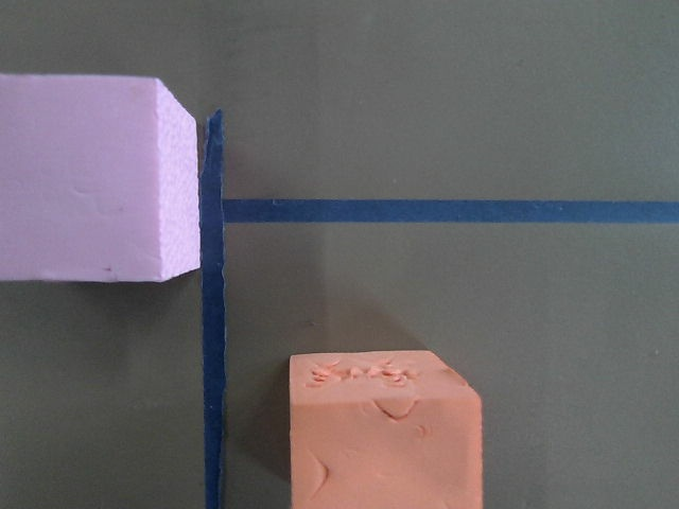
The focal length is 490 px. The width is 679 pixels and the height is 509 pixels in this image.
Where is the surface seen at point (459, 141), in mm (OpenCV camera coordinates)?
(52, -49, 212)

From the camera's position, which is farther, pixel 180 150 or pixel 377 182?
pixel 377 182

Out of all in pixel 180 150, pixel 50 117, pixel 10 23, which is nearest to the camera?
pixel 50 117

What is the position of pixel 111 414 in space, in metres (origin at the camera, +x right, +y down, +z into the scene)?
(-0.094, 0.065, 0.202)

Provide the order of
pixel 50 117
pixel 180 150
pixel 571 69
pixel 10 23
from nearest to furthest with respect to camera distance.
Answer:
1. pixel 50 117
2. pixel 180 150
3. pixel 10 23
4. pixel 571 69

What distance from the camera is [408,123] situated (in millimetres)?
209

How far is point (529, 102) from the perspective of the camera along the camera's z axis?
21.4cm

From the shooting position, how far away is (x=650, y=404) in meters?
0.227

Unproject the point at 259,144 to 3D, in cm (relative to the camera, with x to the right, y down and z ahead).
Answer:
(-3.3, -4.6, 20.3)

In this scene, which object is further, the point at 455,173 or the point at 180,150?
the point at 455,173

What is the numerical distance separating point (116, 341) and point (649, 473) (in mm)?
246

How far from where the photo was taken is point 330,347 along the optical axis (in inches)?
8.27

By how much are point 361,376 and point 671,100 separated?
0.611ft

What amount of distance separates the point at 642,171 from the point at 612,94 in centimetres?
3.7

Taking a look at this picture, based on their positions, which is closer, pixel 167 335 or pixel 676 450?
pixel 167 335

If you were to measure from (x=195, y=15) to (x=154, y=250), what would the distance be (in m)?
0.109

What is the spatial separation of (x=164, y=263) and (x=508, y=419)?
0.537 ft

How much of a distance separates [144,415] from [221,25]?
162 mm

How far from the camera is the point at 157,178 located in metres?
0.143

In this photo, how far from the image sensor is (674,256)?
0.736 ft

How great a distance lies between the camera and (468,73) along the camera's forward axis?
210 mm

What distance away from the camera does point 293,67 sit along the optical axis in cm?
20.3

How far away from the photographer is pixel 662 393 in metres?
0.227
